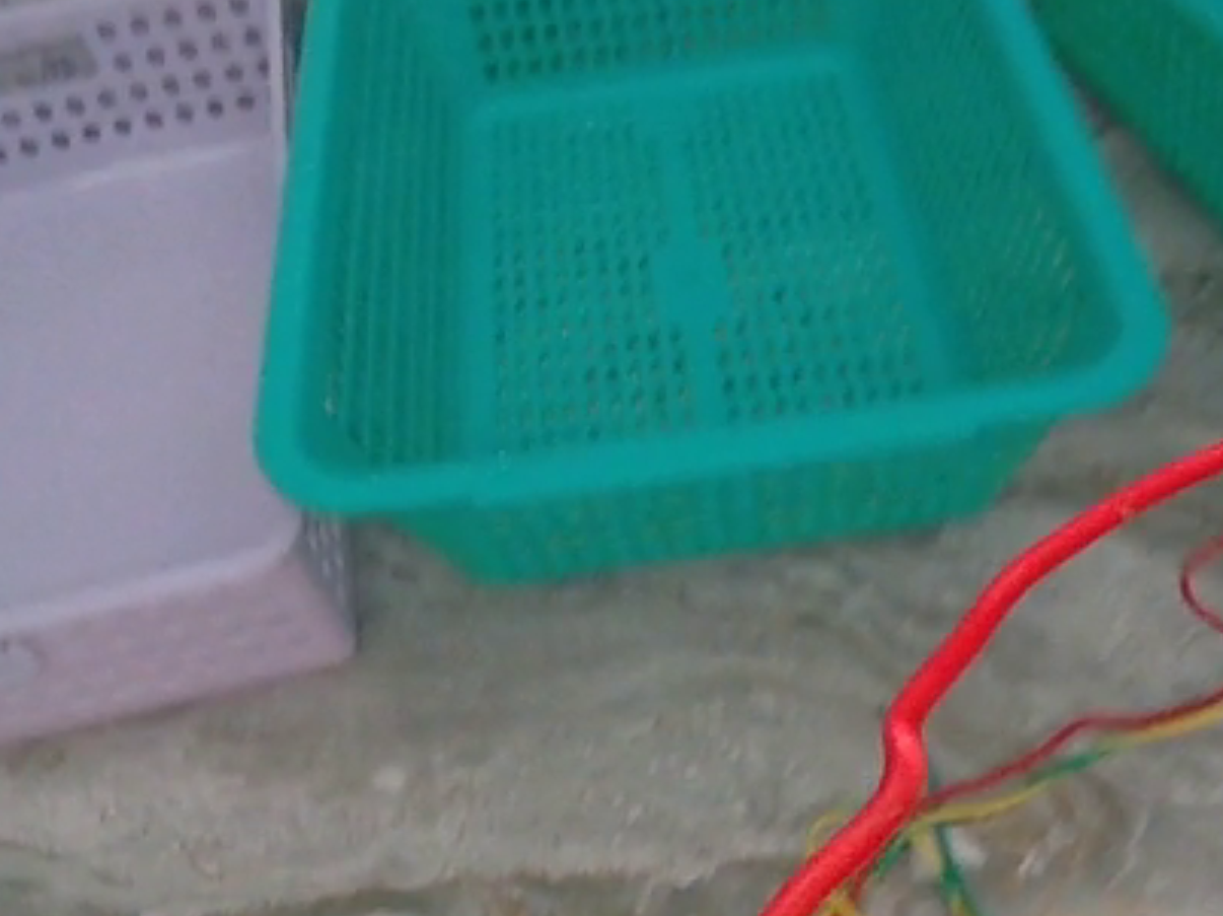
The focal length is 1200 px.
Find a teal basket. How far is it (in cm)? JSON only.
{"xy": [704, 238], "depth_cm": 52.0}
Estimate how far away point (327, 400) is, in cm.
36.4
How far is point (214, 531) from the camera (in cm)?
45.1
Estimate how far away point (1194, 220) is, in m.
0.507
